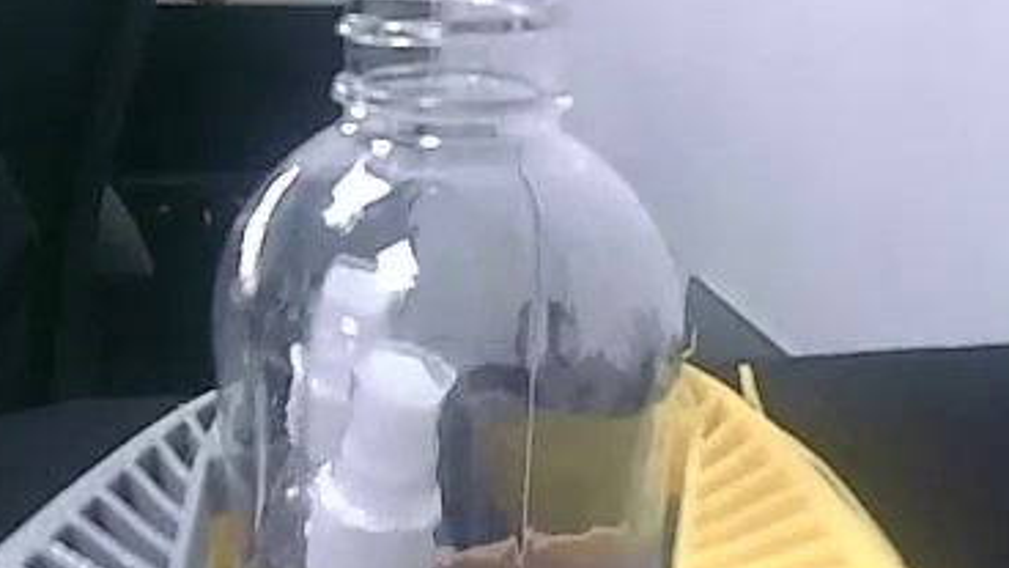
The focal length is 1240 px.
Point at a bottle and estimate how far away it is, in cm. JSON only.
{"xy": [448, 305], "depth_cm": 10.6}
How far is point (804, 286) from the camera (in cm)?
125.8
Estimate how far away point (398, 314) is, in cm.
10.6
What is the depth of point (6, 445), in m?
0.452
